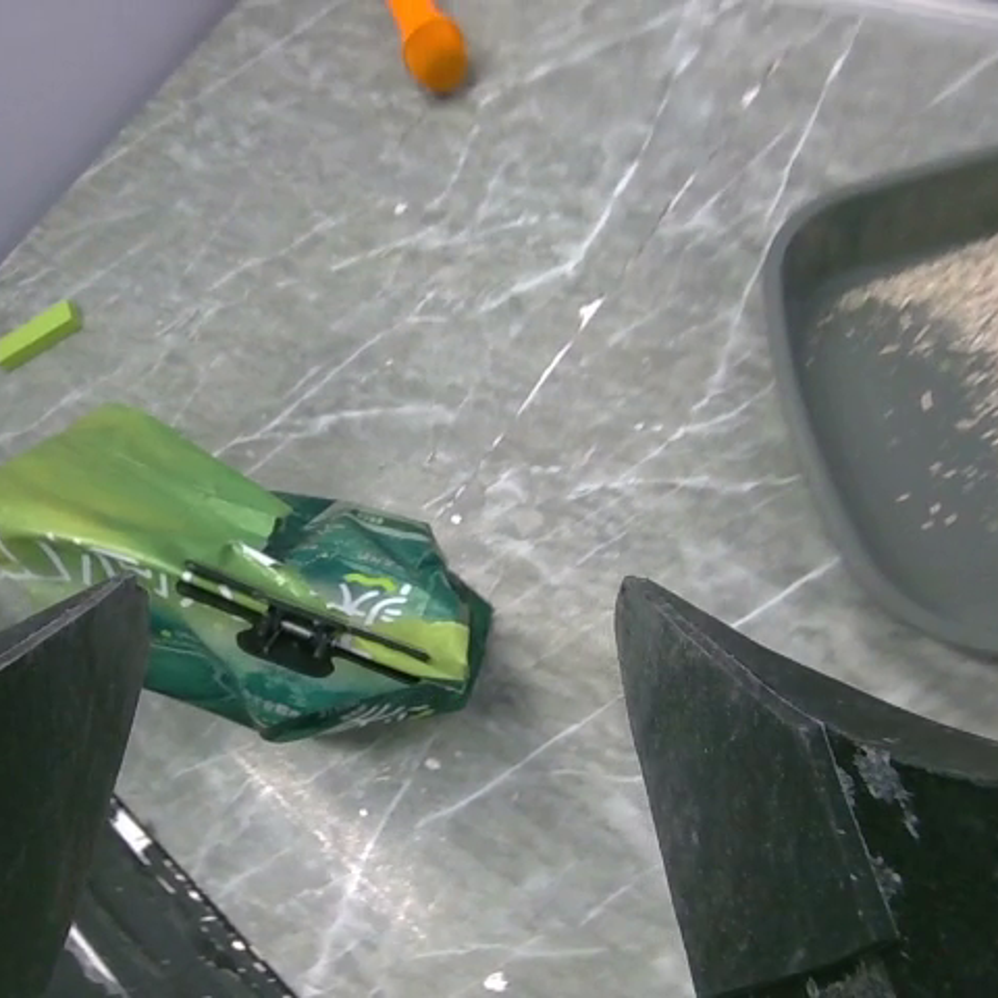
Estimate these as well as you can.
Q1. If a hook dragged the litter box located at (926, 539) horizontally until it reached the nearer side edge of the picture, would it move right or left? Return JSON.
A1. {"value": "right"}

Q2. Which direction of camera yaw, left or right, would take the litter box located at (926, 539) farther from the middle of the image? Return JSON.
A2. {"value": "left"}

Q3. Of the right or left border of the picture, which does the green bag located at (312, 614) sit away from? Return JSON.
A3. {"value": "right"}

